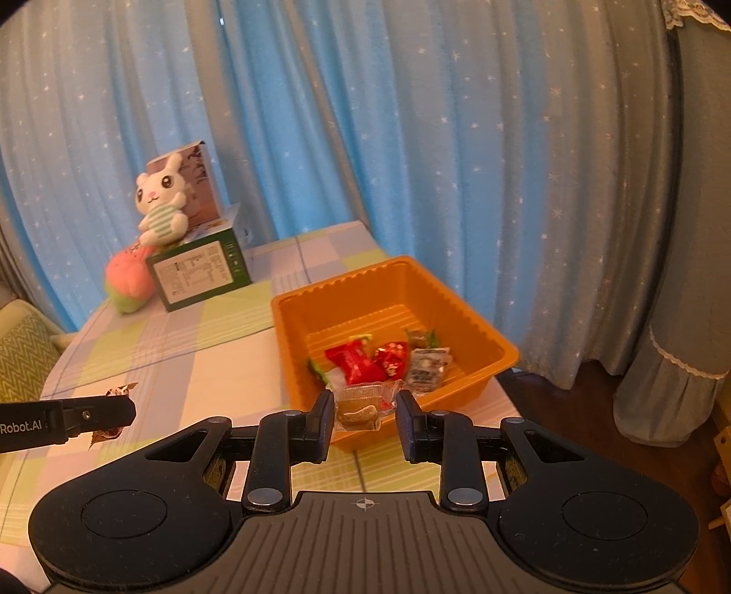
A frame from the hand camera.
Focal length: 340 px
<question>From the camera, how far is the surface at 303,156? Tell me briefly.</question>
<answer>The camera sees the surface at 303,156 at a depth of 88.4 cm.</answer>
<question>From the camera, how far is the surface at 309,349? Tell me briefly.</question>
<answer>The camera sees the surface at 309,349 at a depth of 47.5 cm.</answer>
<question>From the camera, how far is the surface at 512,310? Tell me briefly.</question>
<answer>The camera sees the surface at 512,310 at a depth of 114.2 cm.</answer>
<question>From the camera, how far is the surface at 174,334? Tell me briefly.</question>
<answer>The camera sees the surface at 174,334 at a depth of 57.3 cm.</answer>
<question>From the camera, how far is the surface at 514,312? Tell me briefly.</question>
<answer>The camera sees the surface at 514,312 at a depth of 114.9 cm.</answer>
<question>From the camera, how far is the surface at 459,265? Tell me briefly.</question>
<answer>The camera sees the surface at 459,265 at a depth of 97.5 cm.</answer>
